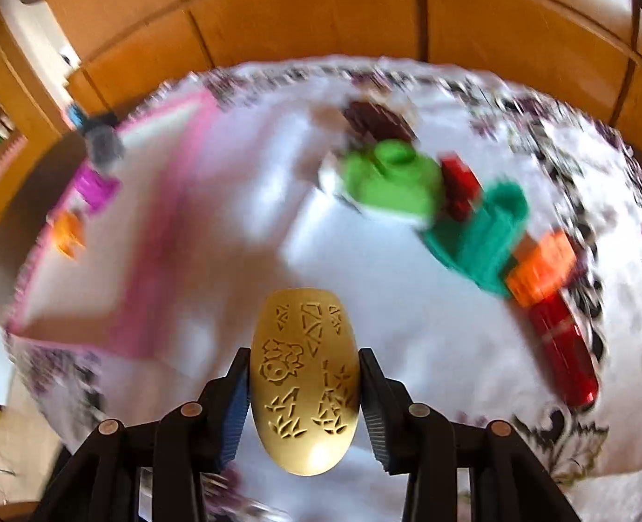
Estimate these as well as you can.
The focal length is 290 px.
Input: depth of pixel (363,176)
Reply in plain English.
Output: Measured from the camera, pixel (363,176) is 6.9 inches away.
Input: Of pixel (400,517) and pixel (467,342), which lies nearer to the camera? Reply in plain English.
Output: Of pixel (400,517) and pixel (467,342), the shallower in depth is pixel (400,517).
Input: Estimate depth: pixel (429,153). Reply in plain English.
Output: The z-distance from the camera to pixel (429,153) is 8.8 inches.
